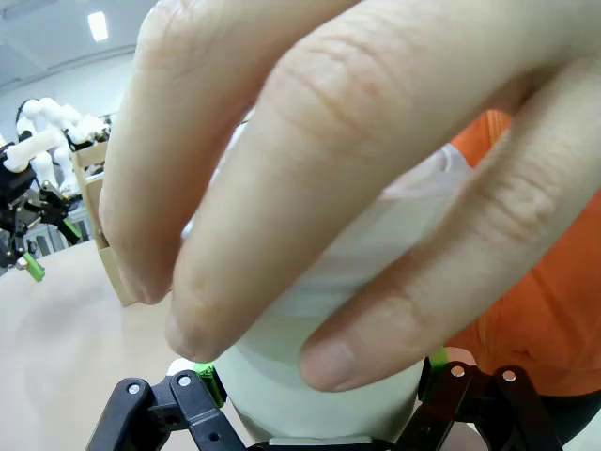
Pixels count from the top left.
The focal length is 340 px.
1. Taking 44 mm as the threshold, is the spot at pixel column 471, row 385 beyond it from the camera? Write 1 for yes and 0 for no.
1
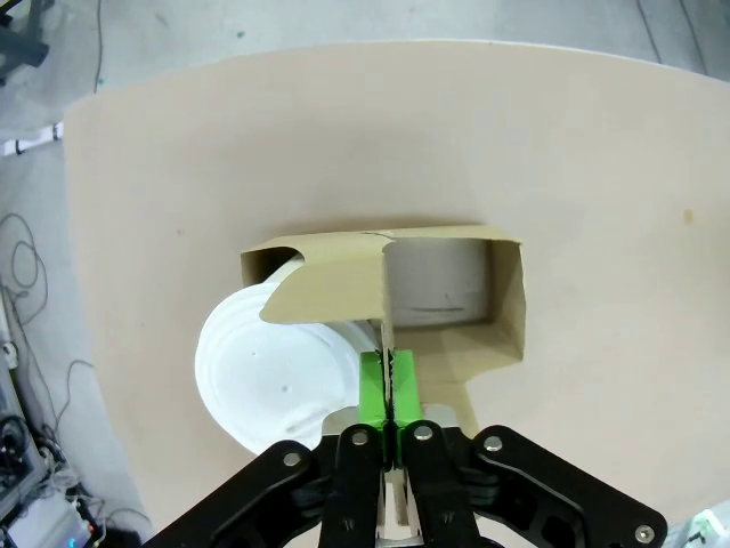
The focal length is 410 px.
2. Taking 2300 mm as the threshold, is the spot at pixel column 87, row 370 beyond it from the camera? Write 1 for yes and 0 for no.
0
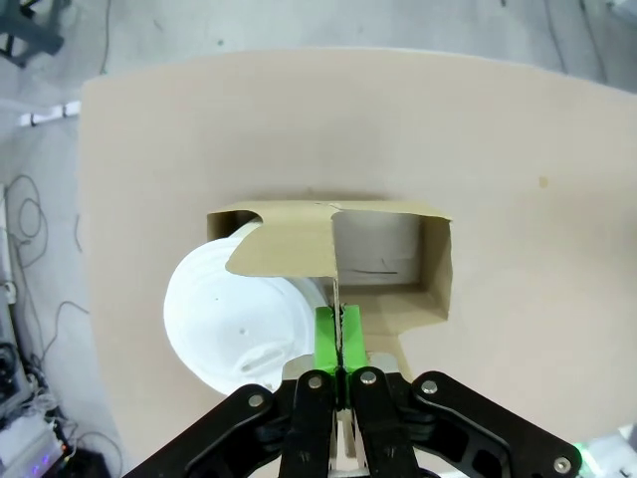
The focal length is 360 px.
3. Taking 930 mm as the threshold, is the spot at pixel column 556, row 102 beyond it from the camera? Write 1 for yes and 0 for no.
0
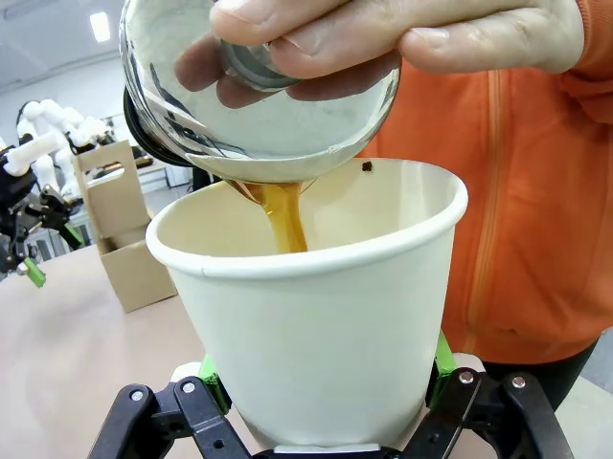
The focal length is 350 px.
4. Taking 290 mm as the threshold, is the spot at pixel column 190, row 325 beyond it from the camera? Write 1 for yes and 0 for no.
1
